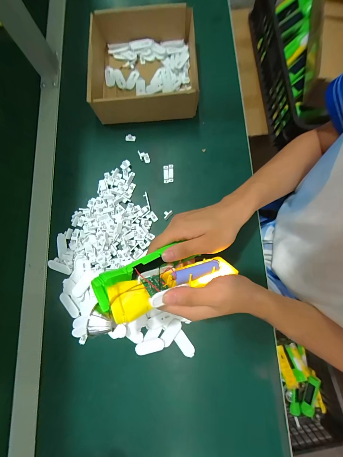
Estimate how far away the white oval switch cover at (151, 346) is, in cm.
34.0
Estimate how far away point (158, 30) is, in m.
0.38
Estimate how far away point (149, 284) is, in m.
0.23
